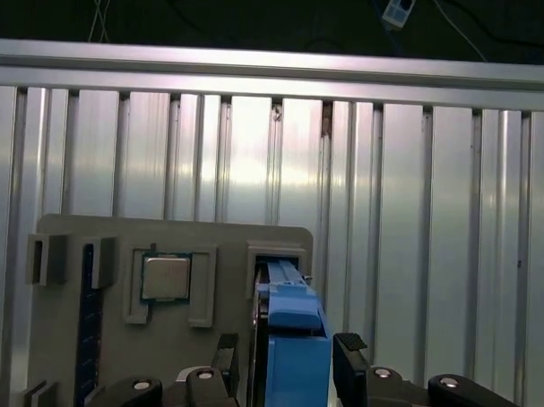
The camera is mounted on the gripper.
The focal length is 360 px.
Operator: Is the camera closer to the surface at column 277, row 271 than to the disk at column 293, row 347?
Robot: no
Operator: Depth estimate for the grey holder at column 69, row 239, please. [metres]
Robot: I'd say 0.259 metres.
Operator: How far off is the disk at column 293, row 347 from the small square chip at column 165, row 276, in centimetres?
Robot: Estimated: 16.2 centimetres.
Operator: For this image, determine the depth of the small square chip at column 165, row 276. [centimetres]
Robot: It's roughly 25.3 centimetres from the lens.
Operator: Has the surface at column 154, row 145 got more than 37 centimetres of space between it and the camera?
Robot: no
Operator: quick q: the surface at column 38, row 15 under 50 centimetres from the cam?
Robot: no
